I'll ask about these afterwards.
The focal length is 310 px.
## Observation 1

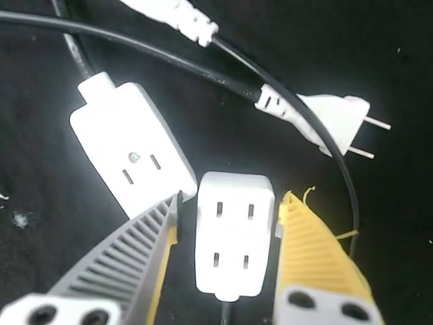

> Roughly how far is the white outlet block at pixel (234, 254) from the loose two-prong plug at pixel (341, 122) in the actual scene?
6.4 cm.
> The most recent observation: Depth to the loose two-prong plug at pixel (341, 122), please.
11.2 cm.
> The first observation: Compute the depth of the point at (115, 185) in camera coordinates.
12.0 cm.
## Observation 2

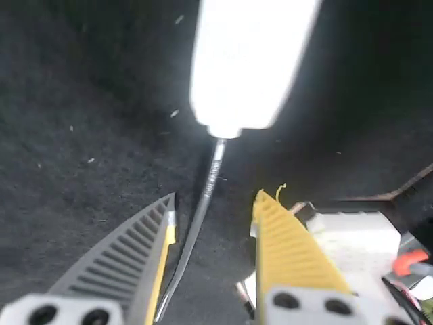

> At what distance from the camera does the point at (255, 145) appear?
14.4 cm.
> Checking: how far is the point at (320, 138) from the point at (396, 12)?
5.8 cm.
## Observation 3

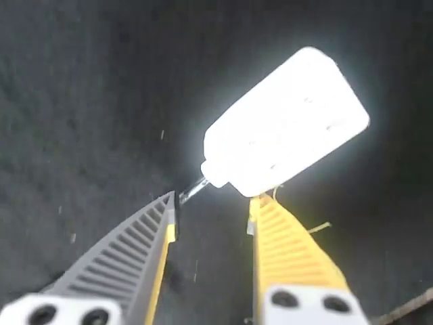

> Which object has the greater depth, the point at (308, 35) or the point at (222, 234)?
The point at (222, 234).
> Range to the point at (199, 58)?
11.5 cm.
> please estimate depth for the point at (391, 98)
12.2 cm.
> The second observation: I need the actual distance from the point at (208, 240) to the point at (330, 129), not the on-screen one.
8.9 cm.
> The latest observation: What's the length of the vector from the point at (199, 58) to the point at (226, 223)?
7.5 cm.
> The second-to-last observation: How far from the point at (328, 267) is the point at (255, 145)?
6.9 cm.
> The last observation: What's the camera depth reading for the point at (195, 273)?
15.5 cm.
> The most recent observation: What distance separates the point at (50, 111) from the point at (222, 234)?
9.1 cm.
